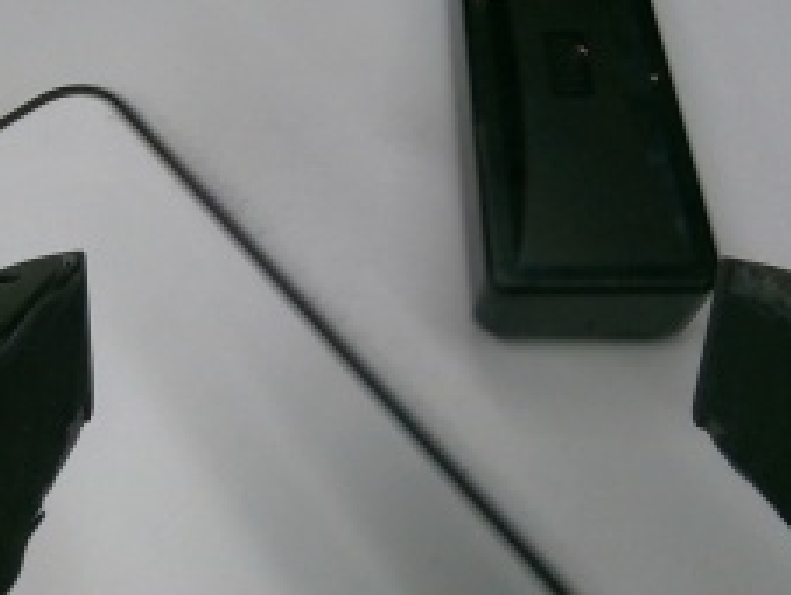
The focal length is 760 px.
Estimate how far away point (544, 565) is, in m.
0.15
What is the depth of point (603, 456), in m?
0.17
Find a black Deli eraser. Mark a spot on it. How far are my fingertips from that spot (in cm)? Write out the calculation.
Where the fingertips would meet: pixel (377, 278), depth: about 11.2 cm
Black Deli eraser: pixel (593, 264), depth: about 16.0 cm
Ahead = object depth - fingertip depth = 16.0 - 11.2 = 4.8 cm
Right of the fingertips: about 4.9 cm
Down from the fingertips: about 0.0 cm
Straight-line distance = sqrt(ahead^2 + right^2 + down^2) = sqrt(4.8^2 + 4.9^2 + 0.0^2) = 6.9 cm
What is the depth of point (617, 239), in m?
0.16
